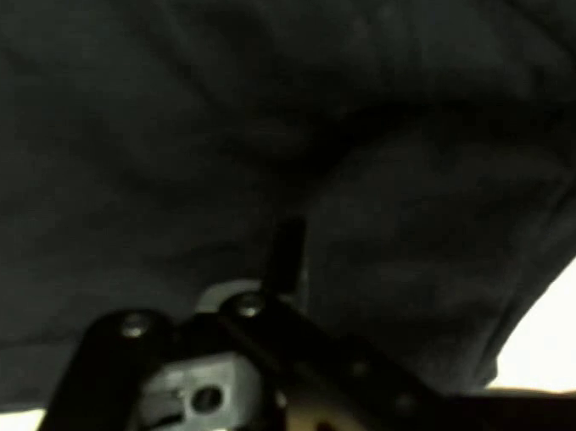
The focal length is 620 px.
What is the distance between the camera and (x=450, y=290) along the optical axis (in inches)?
5.77

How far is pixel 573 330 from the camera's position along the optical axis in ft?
0.597

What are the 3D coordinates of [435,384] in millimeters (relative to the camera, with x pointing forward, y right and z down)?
(153, 37, 42)

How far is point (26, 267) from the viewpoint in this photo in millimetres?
169

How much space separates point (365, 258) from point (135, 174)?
6.3 centimetres

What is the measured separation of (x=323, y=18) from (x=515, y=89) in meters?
0.045

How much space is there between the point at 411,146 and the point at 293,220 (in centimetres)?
3.4

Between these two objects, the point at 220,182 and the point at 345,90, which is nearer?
the point at 345,90

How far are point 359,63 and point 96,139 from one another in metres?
0.070

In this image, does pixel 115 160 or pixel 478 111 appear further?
pixel 115 160

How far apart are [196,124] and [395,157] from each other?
51 millimetres

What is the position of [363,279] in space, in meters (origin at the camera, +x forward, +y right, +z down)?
(0.149, 0.018, 0.015)

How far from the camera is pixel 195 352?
11.3 centimetres

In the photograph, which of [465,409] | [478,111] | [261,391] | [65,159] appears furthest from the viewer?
[65,159]

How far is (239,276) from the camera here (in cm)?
16.8

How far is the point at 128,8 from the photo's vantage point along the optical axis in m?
0.151

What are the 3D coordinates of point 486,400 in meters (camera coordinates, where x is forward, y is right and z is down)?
(0.090, 0.029, 0.027)

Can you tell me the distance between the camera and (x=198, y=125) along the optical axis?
16.0 cm

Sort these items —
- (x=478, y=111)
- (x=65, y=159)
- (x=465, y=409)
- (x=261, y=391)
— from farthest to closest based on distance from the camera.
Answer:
(x=65, y=159)
(x=478, y=111)
(x=261, y=391)
(x=465, y=409)

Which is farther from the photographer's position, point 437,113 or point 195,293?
point 195,293

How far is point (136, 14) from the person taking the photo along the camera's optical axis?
15.2 cm

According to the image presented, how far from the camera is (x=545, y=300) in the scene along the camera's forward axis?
0.588 feet

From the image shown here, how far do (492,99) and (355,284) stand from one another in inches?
2.13
